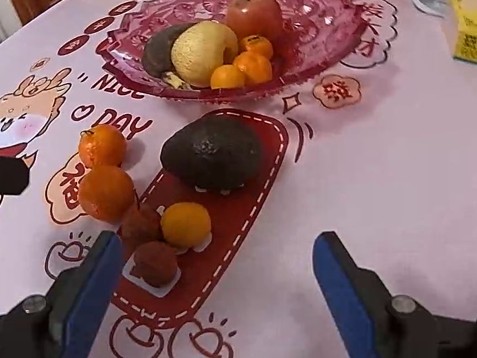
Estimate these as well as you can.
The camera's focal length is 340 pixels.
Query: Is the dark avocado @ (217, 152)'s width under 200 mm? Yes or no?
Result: yes
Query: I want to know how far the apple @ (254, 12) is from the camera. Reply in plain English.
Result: 352 mm from the camera.
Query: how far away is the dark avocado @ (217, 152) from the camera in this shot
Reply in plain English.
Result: The dark avocado @ (217, 152) sits about 230 mm away.
